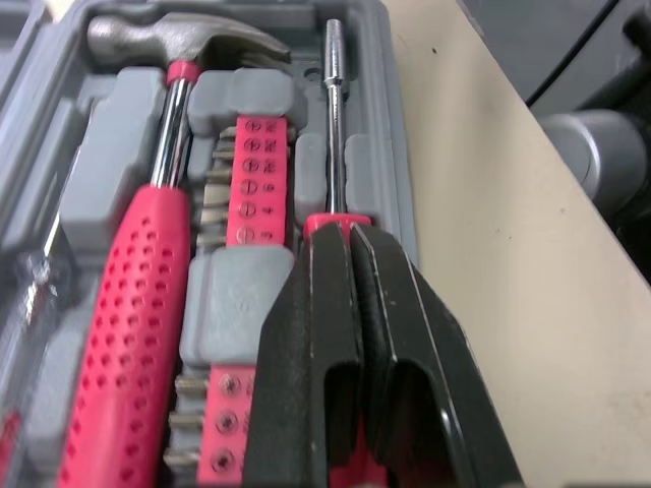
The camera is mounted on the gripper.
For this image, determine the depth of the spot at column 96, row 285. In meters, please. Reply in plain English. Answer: The camera sees the spot at column 96, row 285 at a depth of 0.112 meters.
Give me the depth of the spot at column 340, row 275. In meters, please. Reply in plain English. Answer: In camera coordinates, the spot at column 340, row 275 has a depth of 0.071 meters.
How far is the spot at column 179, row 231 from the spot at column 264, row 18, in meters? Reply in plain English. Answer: A string stretched from the spot at column 179, row 231 to the spot at column 264, row 18 would measure 0.091 meters.
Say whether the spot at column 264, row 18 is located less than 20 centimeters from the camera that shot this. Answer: Yes
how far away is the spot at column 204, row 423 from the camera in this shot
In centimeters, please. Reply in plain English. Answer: Seen from the camera, the spot at column 204, row 423 lies at a depth of 8.3 centimeters.
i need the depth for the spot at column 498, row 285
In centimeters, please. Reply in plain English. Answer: Relative to the camera, the spot at column 498, row 285 sits at a depth of 12.9 centimeters.
